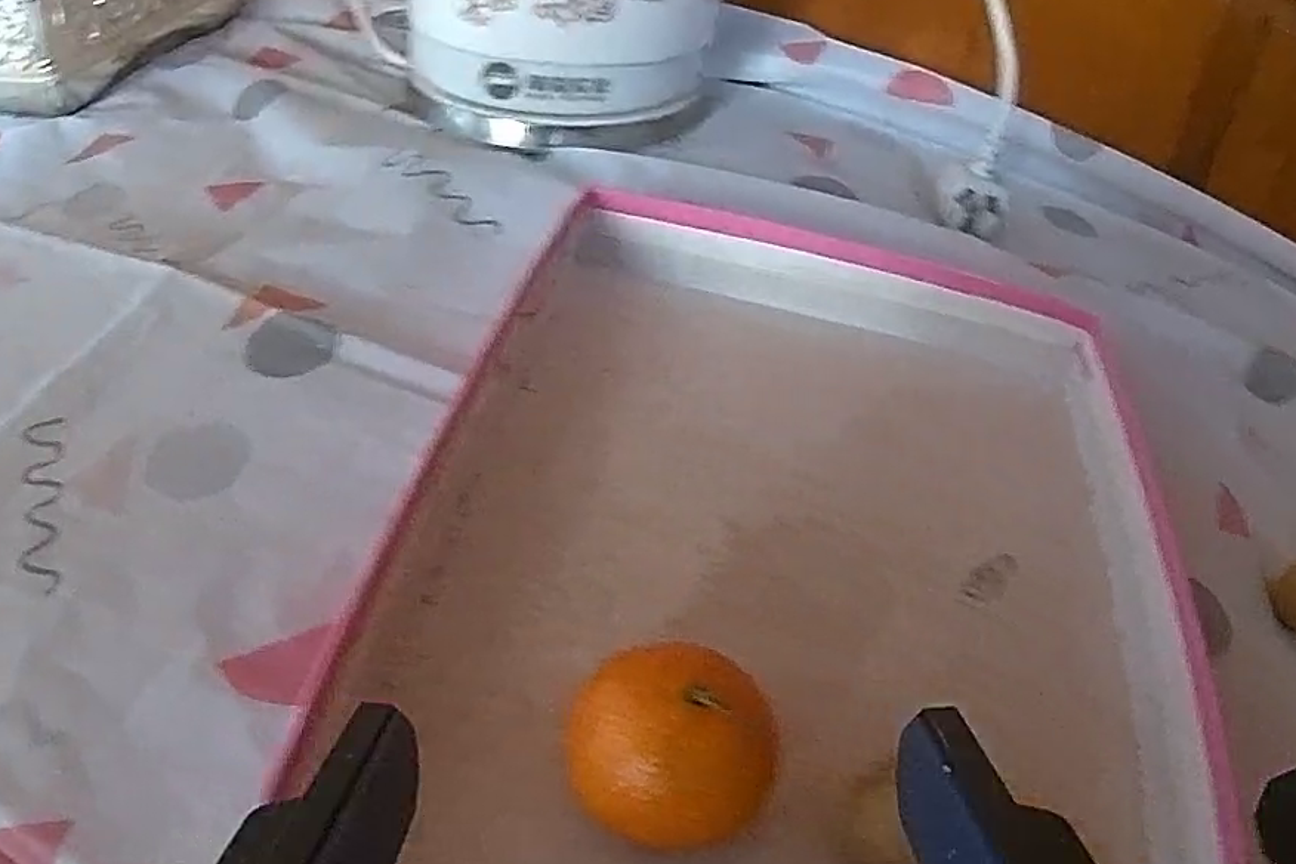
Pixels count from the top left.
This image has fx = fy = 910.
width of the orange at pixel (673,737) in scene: 38 mm.
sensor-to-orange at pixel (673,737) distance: 154 mm.
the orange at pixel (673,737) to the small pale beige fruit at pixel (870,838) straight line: 52 mm.
